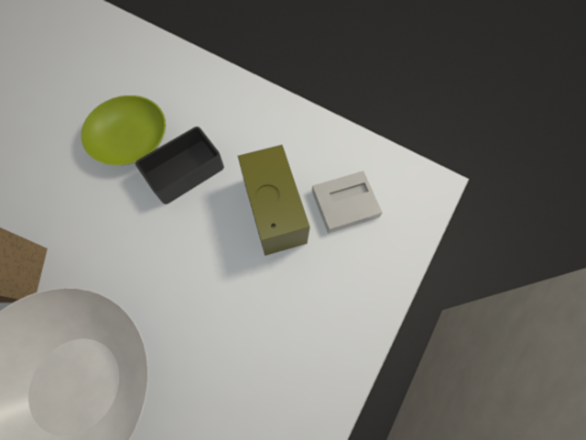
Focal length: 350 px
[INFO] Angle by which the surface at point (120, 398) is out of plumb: 51 deg
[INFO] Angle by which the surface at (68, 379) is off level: 0 deg
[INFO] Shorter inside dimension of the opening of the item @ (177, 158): 6.3 cm
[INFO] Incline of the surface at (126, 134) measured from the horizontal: 0 deg
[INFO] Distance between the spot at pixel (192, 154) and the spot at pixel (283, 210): 21.4 cm
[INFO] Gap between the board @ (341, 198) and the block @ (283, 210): 3.4 cm
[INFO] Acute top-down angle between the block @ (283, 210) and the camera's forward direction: 19 deg
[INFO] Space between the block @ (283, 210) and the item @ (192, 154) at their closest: 4.0 cm
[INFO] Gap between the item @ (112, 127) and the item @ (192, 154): 0.6 cm
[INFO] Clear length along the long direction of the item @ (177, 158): 10.8 cm
